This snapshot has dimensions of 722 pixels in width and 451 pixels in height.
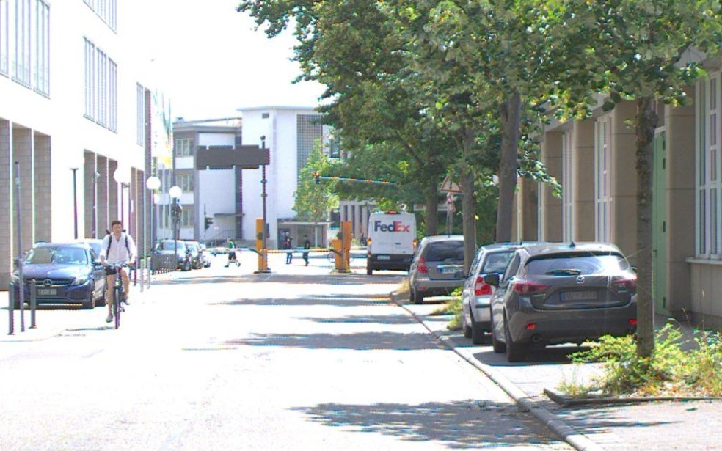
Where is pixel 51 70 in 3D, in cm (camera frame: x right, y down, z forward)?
(-910, -451, 7392)

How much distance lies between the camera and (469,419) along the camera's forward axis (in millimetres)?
21731

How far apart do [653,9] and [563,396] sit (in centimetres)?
460

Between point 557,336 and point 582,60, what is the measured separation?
8.43 m

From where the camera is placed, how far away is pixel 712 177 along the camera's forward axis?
42.9 meters

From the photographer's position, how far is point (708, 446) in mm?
18402

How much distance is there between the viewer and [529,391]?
26.0 m

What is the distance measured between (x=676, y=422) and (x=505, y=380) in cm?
697

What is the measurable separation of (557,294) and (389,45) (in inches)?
1322

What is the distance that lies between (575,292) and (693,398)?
7608 millimetres

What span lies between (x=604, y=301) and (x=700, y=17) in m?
9.37

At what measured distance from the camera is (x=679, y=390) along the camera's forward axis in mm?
23510

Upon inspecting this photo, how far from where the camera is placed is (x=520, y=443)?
19.6 m

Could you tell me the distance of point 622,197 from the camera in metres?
57.8

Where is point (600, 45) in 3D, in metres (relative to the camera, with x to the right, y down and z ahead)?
(2.18, -1.63, 22.88)

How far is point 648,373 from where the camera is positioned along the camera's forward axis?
936 inches

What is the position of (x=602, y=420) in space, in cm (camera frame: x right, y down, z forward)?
(204, 164, 2125)

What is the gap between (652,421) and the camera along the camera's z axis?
20971 millimetres
